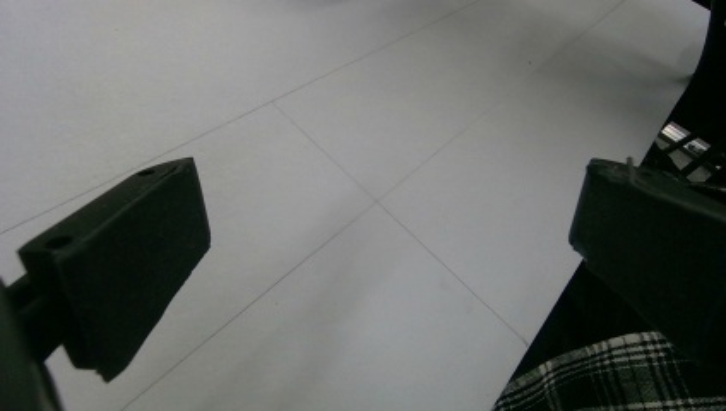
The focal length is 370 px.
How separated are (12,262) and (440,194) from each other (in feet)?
0.677

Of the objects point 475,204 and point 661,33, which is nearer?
point 475,204

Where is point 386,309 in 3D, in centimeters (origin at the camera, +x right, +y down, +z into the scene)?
(1.1, 5.0, 17.9)

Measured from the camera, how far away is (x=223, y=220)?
0.184 meters

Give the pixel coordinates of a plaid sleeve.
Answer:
(601, 379)

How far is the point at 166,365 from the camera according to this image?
5.75 inches

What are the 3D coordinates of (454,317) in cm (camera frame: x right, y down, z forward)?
(4.6, 5.6, 18.5)

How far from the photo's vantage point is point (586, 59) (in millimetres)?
347

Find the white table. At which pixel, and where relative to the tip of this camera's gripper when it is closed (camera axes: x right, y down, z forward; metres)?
[343,129], offset (-0.017, -0.043, 0.125)

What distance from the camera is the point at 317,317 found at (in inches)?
6.68

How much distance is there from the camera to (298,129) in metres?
0.225

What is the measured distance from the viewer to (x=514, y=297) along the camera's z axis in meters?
0.199

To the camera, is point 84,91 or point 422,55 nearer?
point 84,91

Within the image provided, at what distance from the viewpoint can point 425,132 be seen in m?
0.249

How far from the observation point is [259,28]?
265 mm

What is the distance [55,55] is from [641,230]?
0.285m

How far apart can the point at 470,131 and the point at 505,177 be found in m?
0.041

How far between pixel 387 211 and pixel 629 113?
0.254 meters

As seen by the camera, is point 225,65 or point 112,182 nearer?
point 112,182
